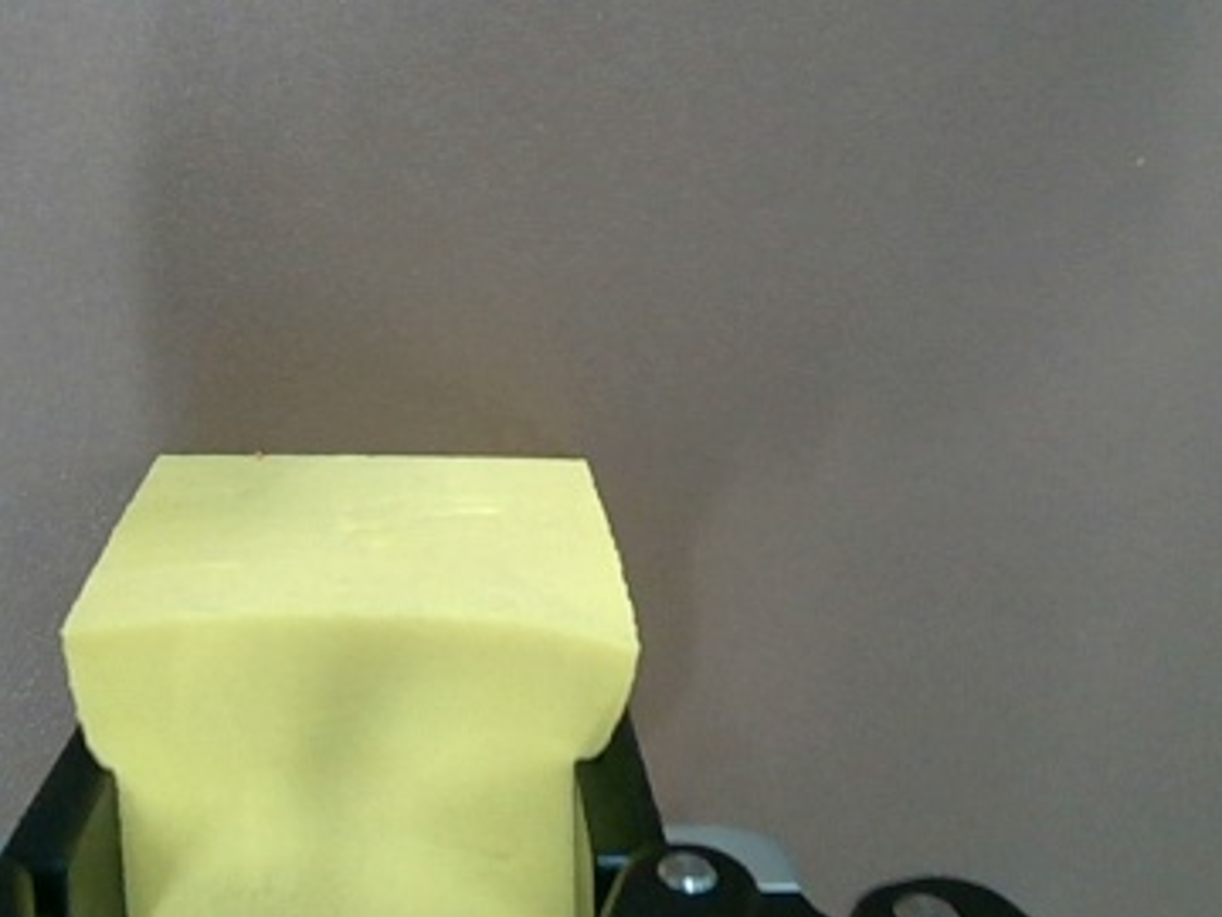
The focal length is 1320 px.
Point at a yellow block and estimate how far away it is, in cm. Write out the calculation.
Position in the image: (347, 667)
Edges: (117, 772), (571, 772)
Apparent span = 571 - 117 = 454 px
Physical span ≈ 4.9 cm
Distance = focal length * physical span / apparent span = 1320 * 4.9 / 454 = 14.2 cm
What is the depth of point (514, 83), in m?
0.186
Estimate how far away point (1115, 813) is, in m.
0.204
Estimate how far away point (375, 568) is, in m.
0.148
